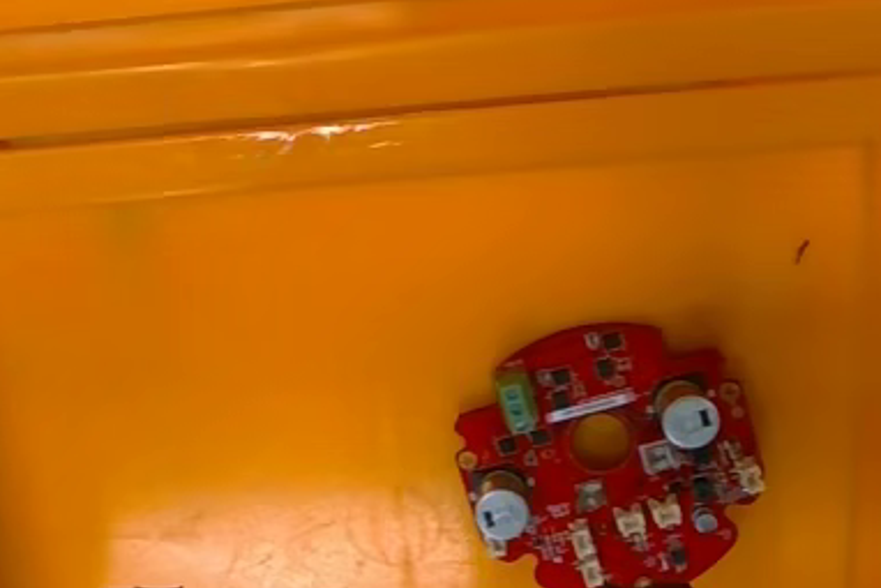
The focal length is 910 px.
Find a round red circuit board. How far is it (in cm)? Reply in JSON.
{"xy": [681, 443], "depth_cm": 26.4}
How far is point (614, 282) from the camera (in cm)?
27.6
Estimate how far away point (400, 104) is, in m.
0.202
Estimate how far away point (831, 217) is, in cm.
26.7
